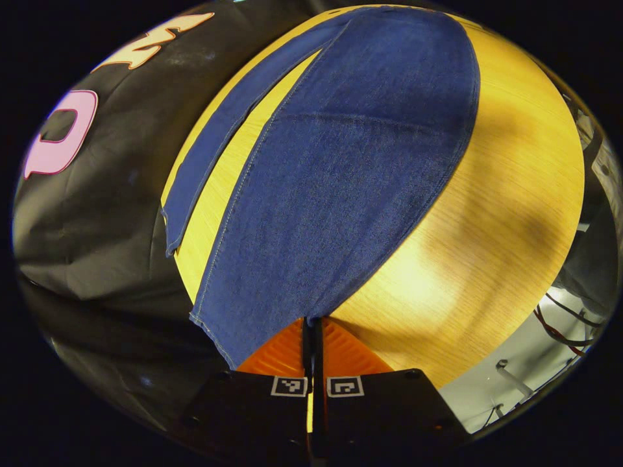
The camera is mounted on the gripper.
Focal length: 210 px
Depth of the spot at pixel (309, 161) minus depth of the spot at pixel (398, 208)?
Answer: by 4.7 centimeters
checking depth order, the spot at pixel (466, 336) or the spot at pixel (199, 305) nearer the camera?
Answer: The spot at pixel (466, 336) is closer to the camera.
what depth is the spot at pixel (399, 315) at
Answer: Somewhere near 10.5 centimeters.
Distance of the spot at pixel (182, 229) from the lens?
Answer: Looks like 32.8 centimeters.
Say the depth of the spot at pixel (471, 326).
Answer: That's 7.7 centimeters.
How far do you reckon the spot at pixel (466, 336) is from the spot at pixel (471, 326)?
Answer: Straight line: 0.7 centimeters.
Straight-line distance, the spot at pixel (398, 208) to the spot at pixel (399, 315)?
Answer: ~7.2 centimeters
